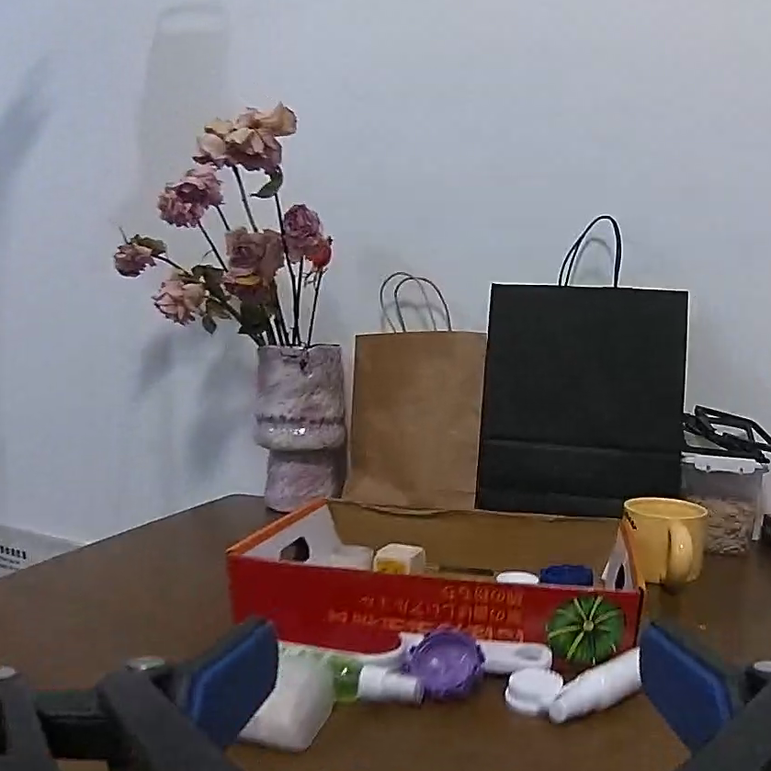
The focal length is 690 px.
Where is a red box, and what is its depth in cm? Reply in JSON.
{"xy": [355, 610], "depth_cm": 52.0}
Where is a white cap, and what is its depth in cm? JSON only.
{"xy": [533, 689], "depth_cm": 44.7}
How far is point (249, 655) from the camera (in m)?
0.114
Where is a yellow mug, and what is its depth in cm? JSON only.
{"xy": [666, 527], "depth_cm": 69.8}
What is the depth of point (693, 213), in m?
0.870
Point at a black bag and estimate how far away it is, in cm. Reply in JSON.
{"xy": [584, 370], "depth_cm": 83.7}
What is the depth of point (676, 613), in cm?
62.9
